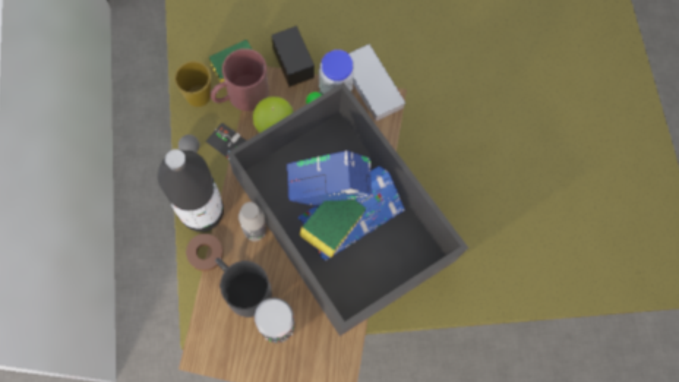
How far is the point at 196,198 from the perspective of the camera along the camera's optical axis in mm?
1172

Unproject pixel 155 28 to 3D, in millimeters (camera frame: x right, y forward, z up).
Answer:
(-627, 2359, 556)

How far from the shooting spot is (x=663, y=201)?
144.1 cm

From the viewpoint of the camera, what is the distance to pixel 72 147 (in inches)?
70.19

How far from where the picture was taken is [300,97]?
1.47 metres

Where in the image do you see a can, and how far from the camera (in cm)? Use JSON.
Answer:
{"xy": [275, 319], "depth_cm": 121.6}

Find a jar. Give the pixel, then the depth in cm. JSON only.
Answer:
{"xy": [335, 70], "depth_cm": 135.8}

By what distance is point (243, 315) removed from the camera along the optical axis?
51.55 inches

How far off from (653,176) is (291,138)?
69.4cm

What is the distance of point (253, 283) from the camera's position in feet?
4.43

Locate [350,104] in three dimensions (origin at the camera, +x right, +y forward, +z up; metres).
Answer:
(0.019, 1.364, 0.164)

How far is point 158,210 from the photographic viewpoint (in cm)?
217.6

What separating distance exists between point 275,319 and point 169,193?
28.2cm

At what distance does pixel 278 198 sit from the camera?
1.40 metres

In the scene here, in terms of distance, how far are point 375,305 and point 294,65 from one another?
0.51 meters

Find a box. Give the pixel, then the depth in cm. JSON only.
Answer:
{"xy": [293, 56], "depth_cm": 142.9}

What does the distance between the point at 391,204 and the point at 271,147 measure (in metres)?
0.26
